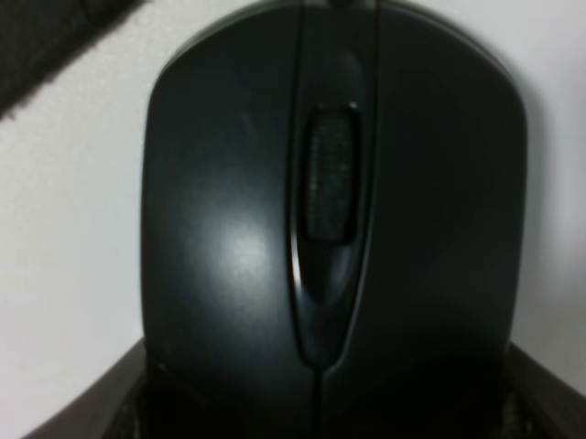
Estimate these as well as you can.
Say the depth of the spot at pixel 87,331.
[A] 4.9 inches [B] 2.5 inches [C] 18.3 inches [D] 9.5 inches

[A] 4.9 inches

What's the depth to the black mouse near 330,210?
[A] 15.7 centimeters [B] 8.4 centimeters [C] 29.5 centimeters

[B] 8.4 centimeters

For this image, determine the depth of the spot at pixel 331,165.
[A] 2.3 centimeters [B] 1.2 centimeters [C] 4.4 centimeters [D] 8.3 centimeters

[D] 8.3 centimeters

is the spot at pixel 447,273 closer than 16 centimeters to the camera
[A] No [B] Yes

[B] Yes

